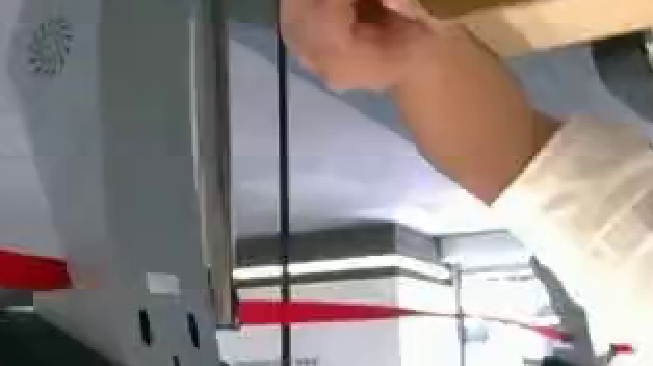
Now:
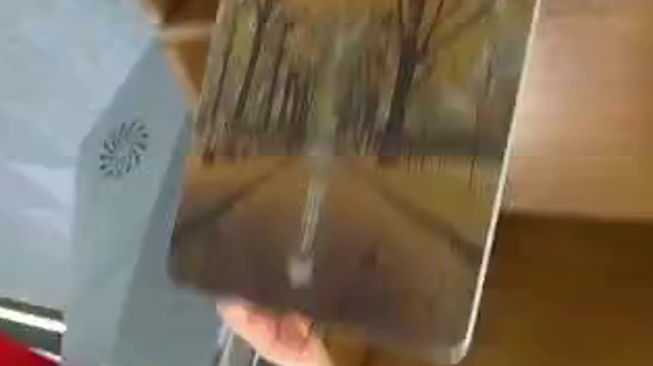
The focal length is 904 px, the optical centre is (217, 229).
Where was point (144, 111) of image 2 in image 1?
[58, 7]
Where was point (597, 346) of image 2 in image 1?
out of view
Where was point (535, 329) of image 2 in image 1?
out of view
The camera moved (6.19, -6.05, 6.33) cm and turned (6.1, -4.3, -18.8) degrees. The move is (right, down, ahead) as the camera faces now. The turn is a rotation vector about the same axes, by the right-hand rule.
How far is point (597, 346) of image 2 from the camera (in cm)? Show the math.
Match in image 1: out of view, so can't triangulate
Depth by eye ≈ 19.2 cm
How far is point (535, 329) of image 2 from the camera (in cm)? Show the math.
Match in image 1: out of view, so can't triangulate
Depth by eye ≈ 20.1 cm
